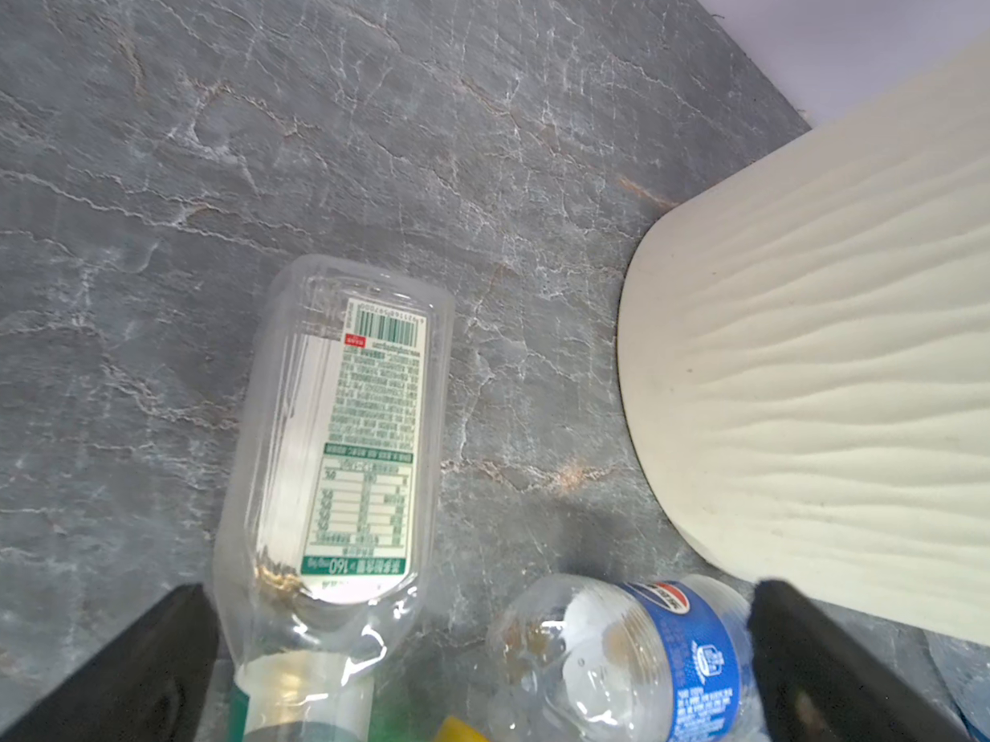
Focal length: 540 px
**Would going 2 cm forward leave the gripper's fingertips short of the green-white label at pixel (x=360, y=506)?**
yes

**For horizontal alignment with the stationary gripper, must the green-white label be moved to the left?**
no

